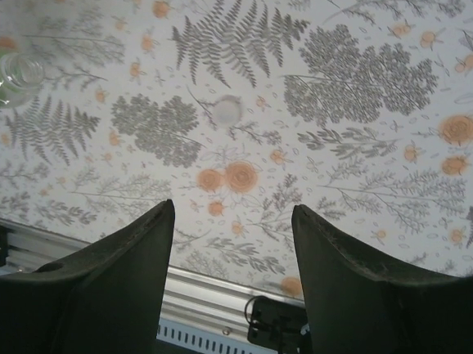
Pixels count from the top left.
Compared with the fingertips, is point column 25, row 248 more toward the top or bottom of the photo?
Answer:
bottom
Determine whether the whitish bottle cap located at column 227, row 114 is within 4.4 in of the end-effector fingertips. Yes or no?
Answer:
no
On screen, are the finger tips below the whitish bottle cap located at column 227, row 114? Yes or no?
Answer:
yes
